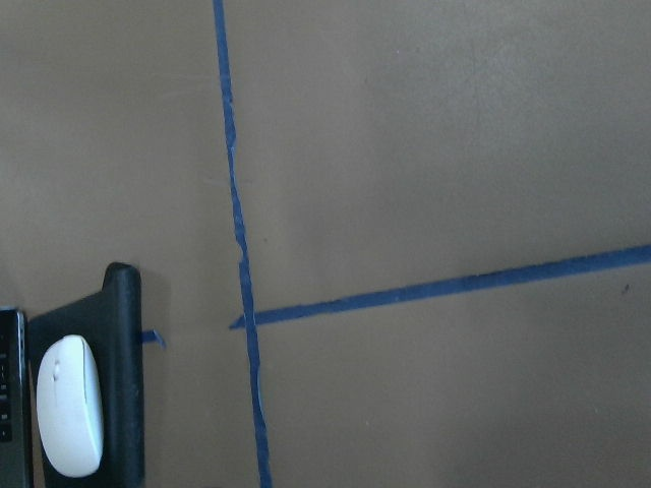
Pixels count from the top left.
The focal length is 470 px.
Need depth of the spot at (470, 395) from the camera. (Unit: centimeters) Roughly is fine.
That's 29 centimeters.
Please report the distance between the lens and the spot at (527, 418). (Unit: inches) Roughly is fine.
The camera is 11 inches from the spot at (527, 418).
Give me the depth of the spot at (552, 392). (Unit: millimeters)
About 273 millimeters from the camera.
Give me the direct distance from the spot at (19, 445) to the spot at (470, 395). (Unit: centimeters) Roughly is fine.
My estimate is 40 centimeters.
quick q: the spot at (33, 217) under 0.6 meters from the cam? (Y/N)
Y
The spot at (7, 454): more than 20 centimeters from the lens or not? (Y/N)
Y
